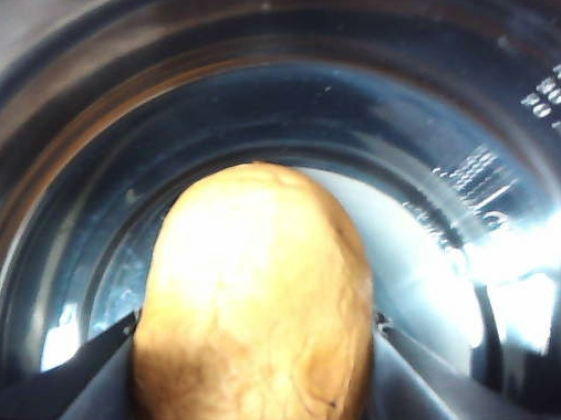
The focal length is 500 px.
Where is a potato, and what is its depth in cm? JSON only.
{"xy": [251, 348], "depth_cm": 9.3}
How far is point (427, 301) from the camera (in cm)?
16.8
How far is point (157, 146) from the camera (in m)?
0.170
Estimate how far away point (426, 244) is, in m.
0.173
